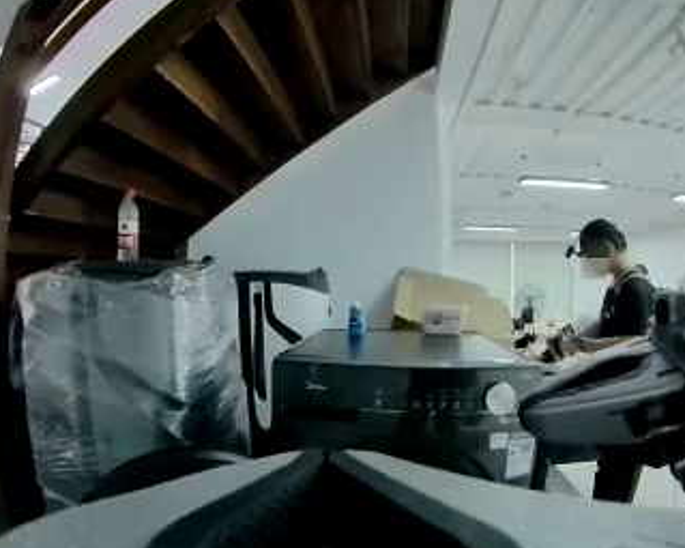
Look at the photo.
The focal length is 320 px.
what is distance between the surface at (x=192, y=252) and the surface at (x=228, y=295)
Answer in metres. 1.337
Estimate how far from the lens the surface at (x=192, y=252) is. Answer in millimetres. 2200
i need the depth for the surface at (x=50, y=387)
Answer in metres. 0.720
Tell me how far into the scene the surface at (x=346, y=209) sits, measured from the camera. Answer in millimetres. 2116
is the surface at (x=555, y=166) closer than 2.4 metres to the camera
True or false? False.
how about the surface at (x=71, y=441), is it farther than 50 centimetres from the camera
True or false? True.
